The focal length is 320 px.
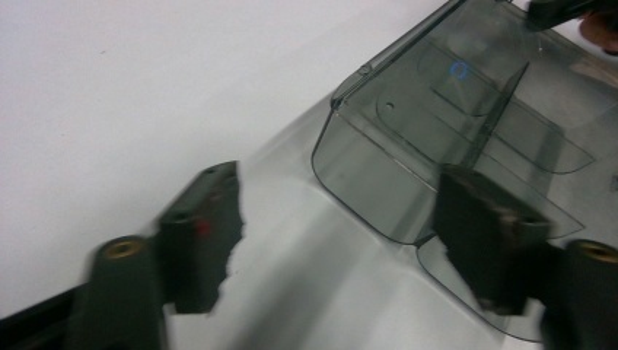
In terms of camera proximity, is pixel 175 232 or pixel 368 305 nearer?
pixel 175 232

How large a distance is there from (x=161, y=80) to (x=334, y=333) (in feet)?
0.473

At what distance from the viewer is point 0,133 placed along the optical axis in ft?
0.416

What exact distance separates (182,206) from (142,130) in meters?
0.089

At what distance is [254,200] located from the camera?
0.461 ft

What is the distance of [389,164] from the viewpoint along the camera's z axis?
0.562 ft

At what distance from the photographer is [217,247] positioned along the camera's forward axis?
0.261 feet

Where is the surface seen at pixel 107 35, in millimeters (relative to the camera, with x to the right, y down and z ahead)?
(-108, -75, 168)

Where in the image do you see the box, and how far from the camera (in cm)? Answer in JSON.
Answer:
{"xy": [437, 117], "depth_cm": 20.3}

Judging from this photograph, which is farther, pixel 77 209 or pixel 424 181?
pixel 424 181

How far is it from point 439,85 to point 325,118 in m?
0.099

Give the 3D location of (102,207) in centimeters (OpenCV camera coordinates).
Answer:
(-8.0, 1.3, 12.2)

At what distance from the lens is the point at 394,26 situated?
0.820ft

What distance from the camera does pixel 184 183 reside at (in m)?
0.136

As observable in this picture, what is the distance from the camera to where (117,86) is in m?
0.153

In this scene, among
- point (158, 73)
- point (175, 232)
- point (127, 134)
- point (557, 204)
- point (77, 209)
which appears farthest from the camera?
point (557, 204)

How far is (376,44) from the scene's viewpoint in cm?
23.0

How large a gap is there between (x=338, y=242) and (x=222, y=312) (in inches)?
2.18
